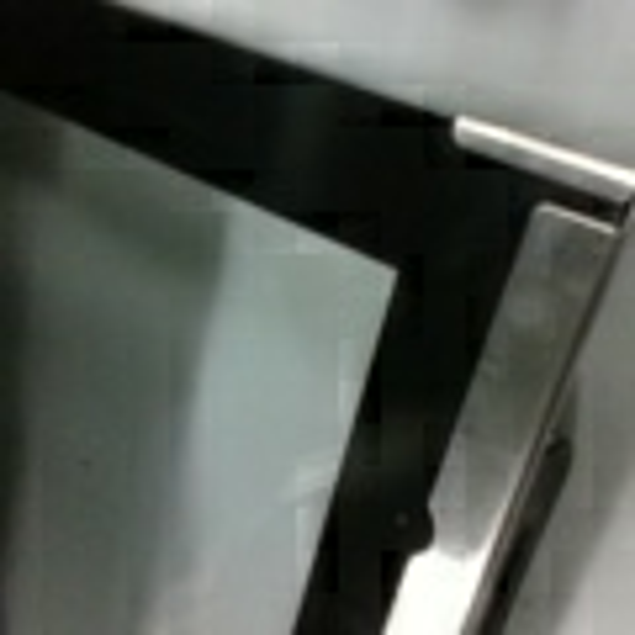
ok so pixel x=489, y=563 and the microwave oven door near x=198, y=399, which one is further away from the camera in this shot the microwave oven door near x=198, y=399
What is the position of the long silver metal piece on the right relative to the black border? The silver metal piece is next to the black border.
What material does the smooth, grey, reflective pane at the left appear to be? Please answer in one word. Glass
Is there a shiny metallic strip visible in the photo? Yes, there is.
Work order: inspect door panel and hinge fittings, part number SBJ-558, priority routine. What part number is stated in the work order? SBJ-558
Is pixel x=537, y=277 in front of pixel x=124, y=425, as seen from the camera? yes
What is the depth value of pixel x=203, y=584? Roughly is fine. 23 cm
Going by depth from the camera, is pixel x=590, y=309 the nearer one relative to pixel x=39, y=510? yes
